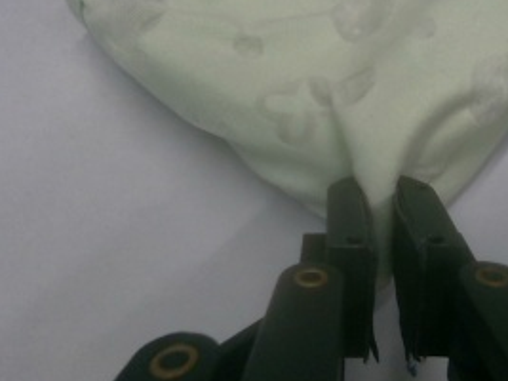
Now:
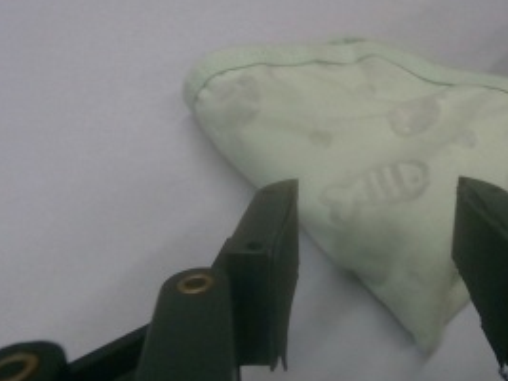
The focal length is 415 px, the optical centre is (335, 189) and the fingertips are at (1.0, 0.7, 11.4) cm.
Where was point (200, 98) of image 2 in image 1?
[86, 2]
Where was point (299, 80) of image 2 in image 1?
out of view
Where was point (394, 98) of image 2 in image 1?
out of view
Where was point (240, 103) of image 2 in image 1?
[138, 4]
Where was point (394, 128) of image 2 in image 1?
[341, 30]
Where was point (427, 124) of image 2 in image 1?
[379, 20]
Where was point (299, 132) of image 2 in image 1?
[220, 38]
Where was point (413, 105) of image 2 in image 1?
out of view
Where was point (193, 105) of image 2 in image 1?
[81, 15]
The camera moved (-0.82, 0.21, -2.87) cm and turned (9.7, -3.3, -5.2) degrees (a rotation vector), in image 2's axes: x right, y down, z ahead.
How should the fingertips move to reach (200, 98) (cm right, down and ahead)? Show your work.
In image 1: (86, 2)
Lens distortion: small
With the camera's turn undone = (86, 2) rotated by (-9.7, 3.3, 5.2) degrees = (144, 67)
Parallax in x = 144 - 200 = -56 px
Pixels from centre = 144 - 335 = -191 px
Depth = (focal length * move right - pixels from centre * move ahead) / parallax = (415 * (-0.82) - (-191) * (-2.87)) / (-56) = (-340.3 - 548.17) / (-56) = -888.47 / (-56) = 15.9 cm
Right of the camera = (x - centre x) * depth / focal length = (200 - 335) * 15.9 / 415 = -5.2 cm
Down from the camera = (y - centre y) * depth / focal length = (98 - 189) * 15.9 / 415 = -3.5 cm
Offset = (right, down, depth) - fingertips = (-5.2, -3.5, 15.9) - (1.0, 0.7, 11.4) = (-6.2, -4.2, 4.5) cm
Is that point where the fingertips would close? no
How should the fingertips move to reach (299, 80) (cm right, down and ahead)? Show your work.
In image 1: out of view, so can't triangulate
Depth ~ 16.5 cm
Right of the camera = (x - centre x) * depth / focal length = (299 - 335) * 16.5 / 415 = -1.4 cm
Down from the camera = (y - centre y) * depth / focal length = (80 - 189) * 16.5 / 415 = -4.3 cm
Offset = (right, down, depth) - fingertips = (-1.4, -4.3, 16.5) - (1.0, 0.7, 11.4) = (-2.4, -5.0, 5.1) cm
Is that point where the fingertips would close? no
